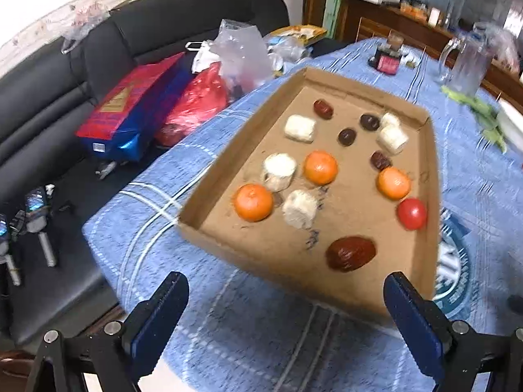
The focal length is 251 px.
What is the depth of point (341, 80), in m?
0.333
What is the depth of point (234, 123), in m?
0.289
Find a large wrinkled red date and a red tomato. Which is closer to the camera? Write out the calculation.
Large wrinkled red date: at (350, 254), depth ≈ 18.8 cm
Red tomato: at (411, 214), depth ≈ 21.9 cm
Comparison: 18.8 < 21.9
Closer: large wrinkled red date
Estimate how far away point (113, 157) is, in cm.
55.4
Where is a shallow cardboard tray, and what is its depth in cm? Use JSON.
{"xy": [434, 214], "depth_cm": 21.4}
